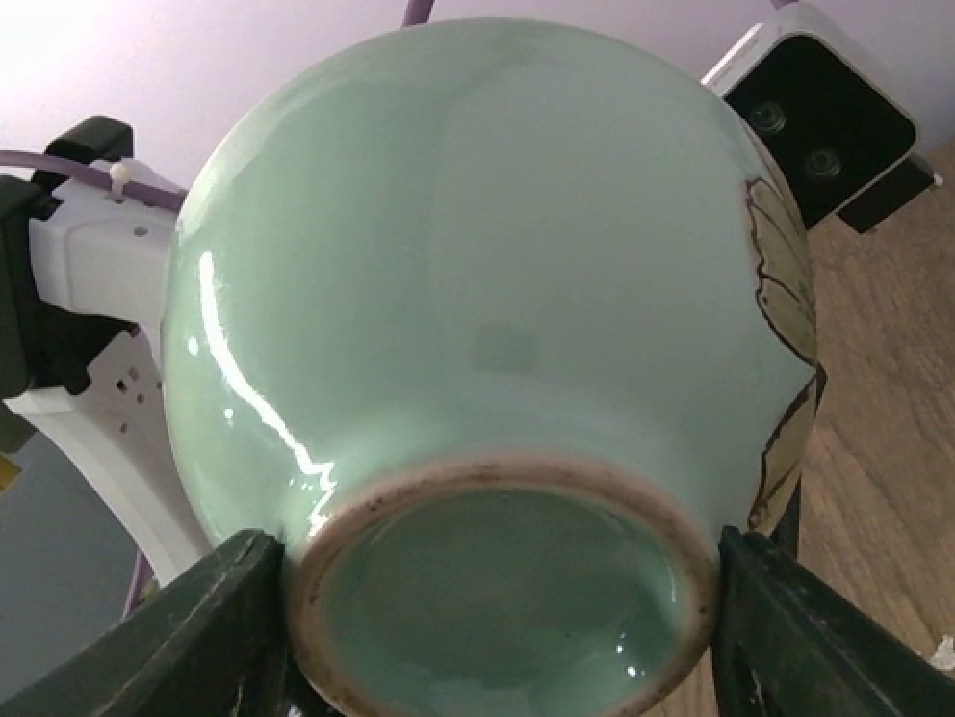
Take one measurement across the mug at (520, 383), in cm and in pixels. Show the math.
Actual span ≈ 9.4 cm
Endpoints: (164, 383), (815, 383)
Span in pixels = 815 - 164 = 651 px
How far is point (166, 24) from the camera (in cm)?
62.0
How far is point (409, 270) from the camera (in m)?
0.091
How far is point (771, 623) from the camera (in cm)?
7.4
